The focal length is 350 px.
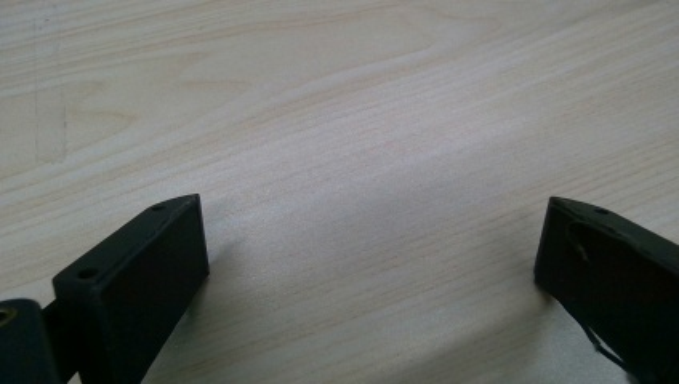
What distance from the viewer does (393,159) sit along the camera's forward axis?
0.118 m

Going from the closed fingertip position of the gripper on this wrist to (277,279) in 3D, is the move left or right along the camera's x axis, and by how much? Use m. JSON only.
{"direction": "left", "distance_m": 0.028}

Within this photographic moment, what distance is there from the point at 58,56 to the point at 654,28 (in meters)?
0.245

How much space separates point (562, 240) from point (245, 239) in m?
0.083

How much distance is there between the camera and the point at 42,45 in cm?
14.2

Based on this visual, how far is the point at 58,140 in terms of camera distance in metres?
0.122

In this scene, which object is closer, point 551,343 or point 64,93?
point 551,343

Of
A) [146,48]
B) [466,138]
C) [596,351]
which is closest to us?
[596,351]

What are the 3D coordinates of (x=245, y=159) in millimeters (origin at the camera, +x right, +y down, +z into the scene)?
(-32, -11, 118)

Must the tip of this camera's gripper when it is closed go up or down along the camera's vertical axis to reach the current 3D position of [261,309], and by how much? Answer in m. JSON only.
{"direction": "down", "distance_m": 0.026}

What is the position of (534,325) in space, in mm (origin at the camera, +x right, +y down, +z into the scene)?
(54, 37, 96)

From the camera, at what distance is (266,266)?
0.338 ft

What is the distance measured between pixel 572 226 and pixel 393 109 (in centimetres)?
7.2

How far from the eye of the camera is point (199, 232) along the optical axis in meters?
0.084

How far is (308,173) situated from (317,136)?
15mm

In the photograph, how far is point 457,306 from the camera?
9.8 cm

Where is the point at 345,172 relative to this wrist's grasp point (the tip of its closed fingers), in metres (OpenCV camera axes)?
(-0.008, -0.014, 0.002)

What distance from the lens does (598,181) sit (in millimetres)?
113

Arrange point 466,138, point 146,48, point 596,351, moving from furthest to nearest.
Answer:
point 146,48 > point 466,138 > point 596,351

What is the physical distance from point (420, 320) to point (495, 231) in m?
0.037

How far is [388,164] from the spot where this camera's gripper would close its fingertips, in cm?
1.9

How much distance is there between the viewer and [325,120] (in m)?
0.125

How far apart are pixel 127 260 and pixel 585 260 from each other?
0.087 metres

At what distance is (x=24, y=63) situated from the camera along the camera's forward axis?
0.454 feet

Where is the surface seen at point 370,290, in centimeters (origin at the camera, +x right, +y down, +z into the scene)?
(0.9, 2.8, 10.0)

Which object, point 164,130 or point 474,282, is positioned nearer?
point 474,282

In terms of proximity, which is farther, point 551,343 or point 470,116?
point 470,116
